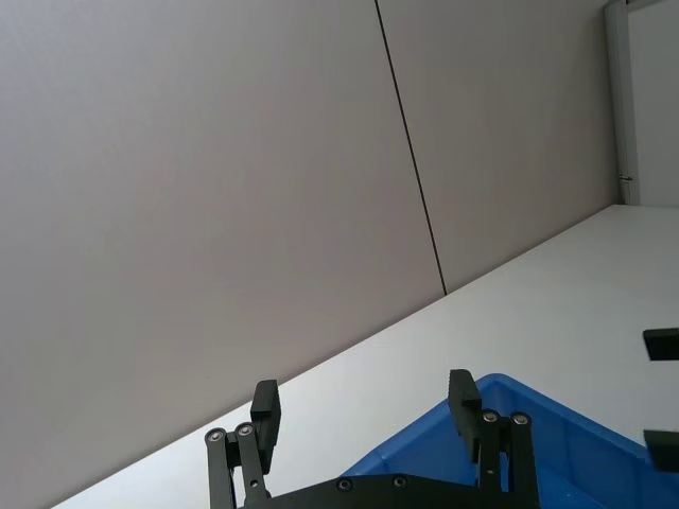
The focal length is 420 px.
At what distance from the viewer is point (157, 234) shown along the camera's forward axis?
45.4 cm

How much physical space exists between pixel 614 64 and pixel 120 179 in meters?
0.77

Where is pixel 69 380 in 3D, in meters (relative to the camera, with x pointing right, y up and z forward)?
(-0.286, -0.138, 0.435)

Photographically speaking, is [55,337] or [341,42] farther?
[341,42]

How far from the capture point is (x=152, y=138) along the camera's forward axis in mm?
439

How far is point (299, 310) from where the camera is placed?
21.55 inches

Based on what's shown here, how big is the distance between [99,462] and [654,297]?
2.200 feet

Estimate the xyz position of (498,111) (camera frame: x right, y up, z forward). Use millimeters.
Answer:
(242, 211, 642)

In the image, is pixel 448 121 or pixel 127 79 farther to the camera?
pixel 448 121

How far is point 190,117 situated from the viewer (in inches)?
17.85

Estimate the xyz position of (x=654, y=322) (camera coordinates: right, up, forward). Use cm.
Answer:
(34.4, -8.2, 45.6)

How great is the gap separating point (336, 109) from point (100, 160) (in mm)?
276

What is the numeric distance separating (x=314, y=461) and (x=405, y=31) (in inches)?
20.94

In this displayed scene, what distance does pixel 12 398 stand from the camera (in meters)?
0.41

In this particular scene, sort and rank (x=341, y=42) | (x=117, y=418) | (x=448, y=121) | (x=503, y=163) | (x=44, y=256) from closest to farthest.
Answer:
1. (x=44, y=256)
2. (x=117, y=418)
3. (x=341, y=42)
4. (x=448, y=121)
5. (x=503, y=163)

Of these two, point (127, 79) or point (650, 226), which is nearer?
point (127, 79)

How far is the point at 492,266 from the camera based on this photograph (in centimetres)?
69.3

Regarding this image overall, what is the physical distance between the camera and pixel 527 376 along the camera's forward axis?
433 mm

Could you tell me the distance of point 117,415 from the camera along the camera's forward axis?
0.46 meters

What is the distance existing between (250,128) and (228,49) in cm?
8.8

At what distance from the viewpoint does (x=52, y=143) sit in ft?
1.31

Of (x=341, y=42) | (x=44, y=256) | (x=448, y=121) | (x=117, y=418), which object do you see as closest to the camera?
(x=44, y=256)

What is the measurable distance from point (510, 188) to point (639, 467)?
49.6 cm
